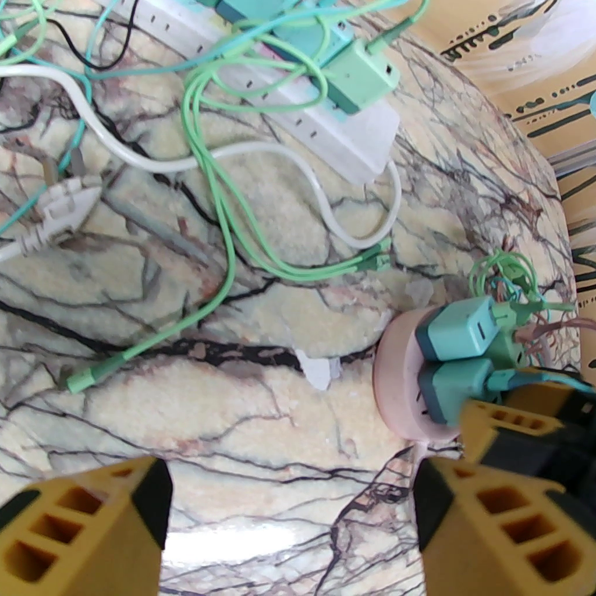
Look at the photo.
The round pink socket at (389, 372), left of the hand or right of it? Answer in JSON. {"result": "right"}
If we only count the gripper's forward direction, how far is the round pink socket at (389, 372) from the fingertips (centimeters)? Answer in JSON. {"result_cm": 12.9}
